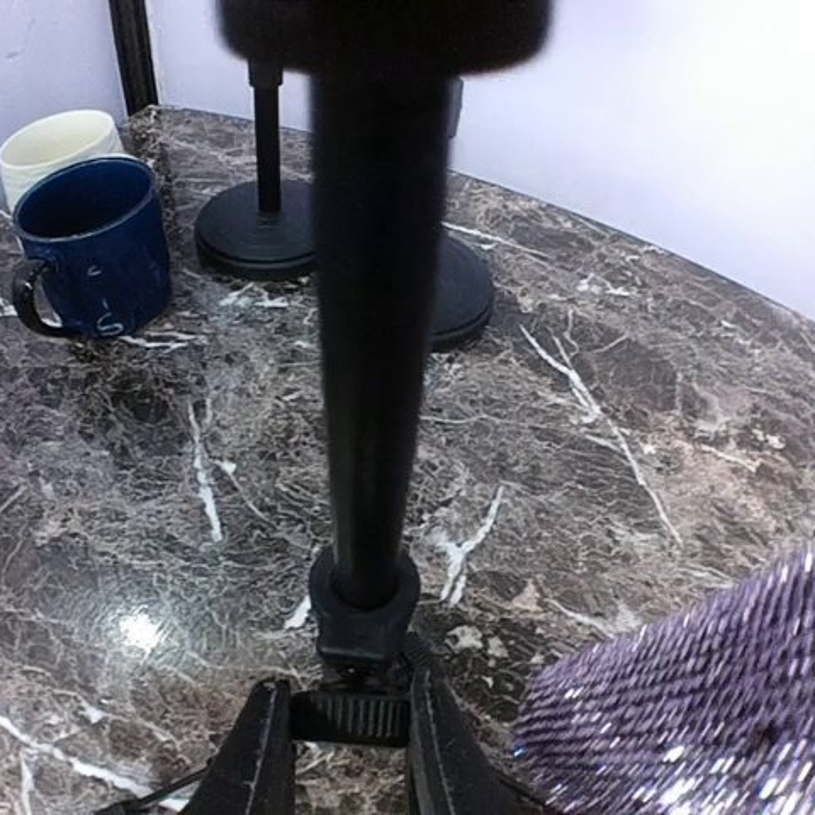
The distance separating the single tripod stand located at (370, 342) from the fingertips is 74 mm.
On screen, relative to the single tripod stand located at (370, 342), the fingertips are lower.
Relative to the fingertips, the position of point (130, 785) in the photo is lower.
